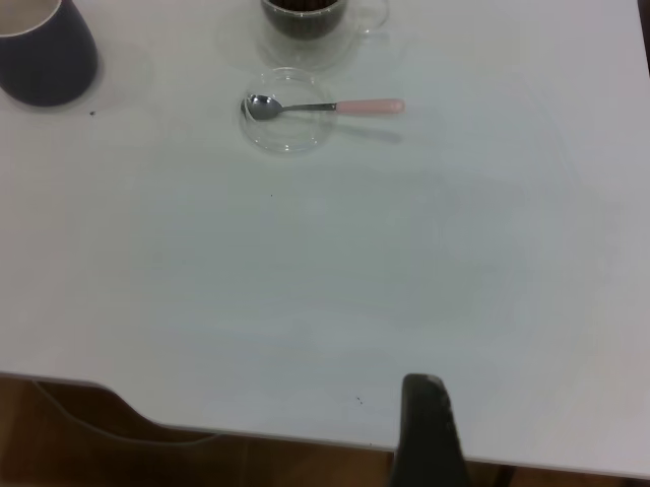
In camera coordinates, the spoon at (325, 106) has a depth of 563 mm.
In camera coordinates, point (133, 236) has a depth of 514 mm.
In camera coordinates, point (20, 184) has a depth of 534 mm.
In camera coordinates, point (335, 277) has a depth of 501 mm.
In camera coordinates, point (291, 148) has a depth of 550 mm.
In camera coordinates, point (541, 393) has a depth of 463 mm.
